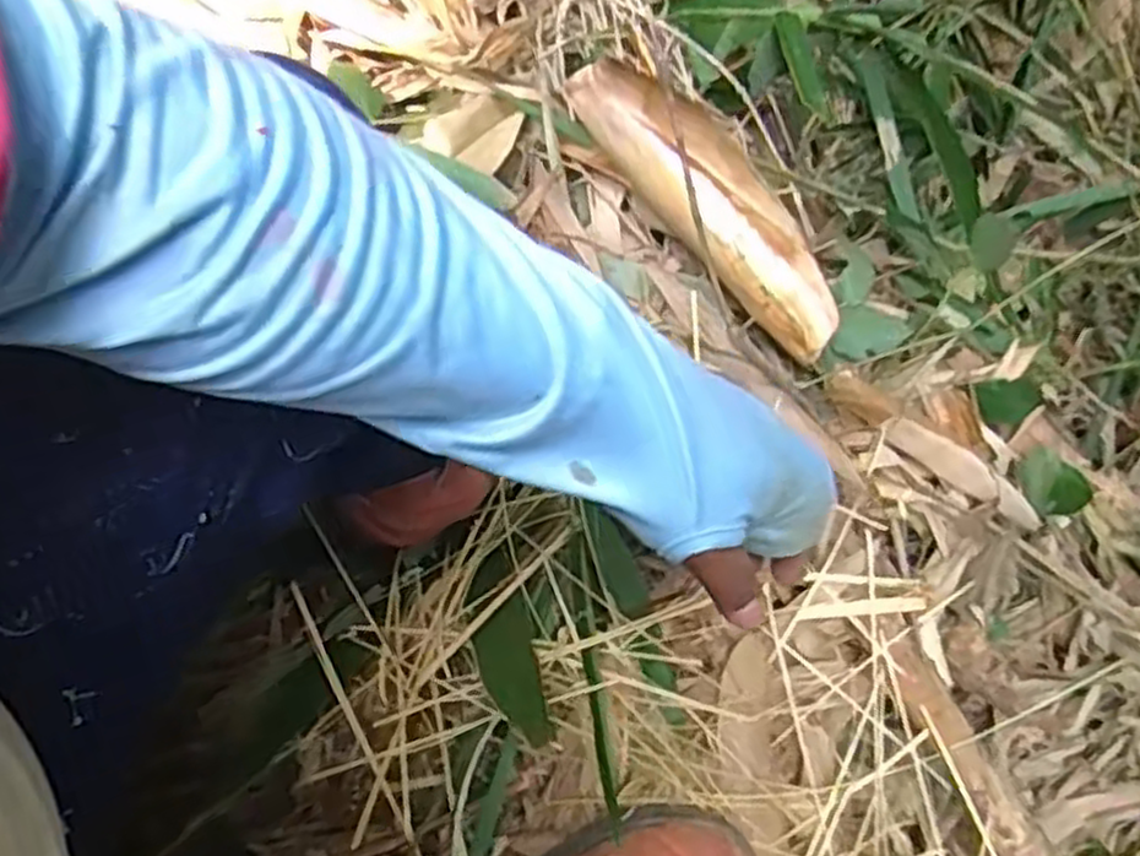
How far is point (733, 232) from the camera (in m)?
0.850
